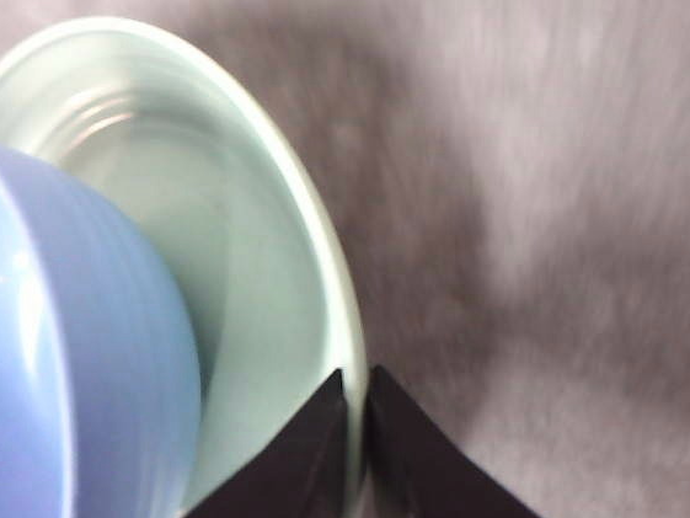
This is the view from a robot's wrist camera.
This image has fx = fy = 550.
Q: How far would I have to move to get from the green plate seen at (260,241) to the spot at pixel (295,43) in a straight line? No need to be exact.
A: approx. 7 cm
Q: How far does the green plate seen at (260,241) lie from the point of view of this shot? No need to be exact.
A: approx. 16 cm
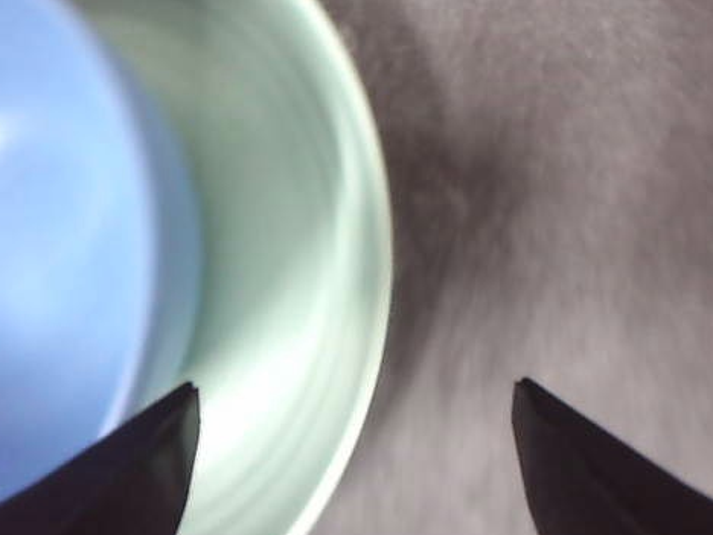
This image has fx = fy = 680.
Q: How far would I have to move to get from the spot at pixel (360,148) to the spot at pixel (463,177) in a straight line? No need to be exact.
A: approx. 3 cm
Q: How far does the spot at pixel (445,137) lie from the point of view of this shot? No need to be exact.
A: approx. 17 cm
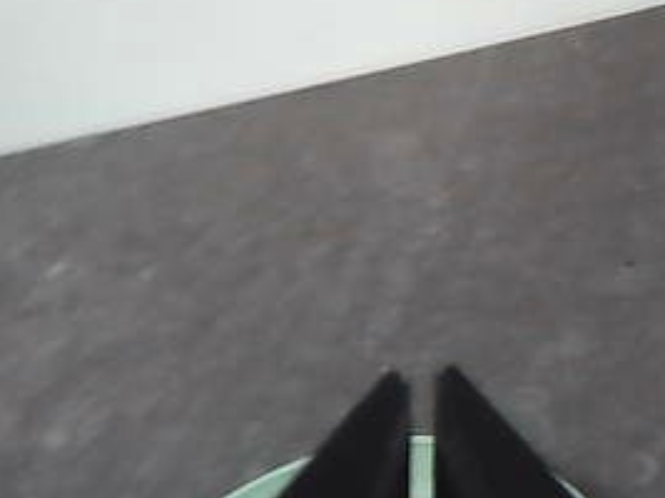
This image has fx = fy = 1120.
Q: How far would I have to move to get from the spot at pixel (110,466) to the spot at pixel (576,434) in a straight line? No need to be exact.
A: approx. 22 cm
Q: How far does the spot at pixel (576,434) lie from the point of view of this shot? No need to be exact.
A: approx. 43 cm
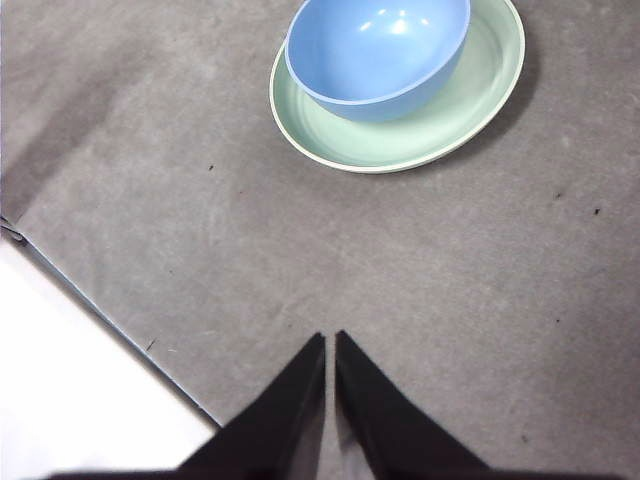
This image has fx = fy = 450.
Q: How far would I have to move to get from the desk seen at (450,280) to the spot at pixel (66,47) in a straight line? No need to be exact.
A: approx. 53 cm
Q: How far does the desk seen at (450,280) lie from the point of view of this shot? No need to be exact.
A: approx. 30 cm
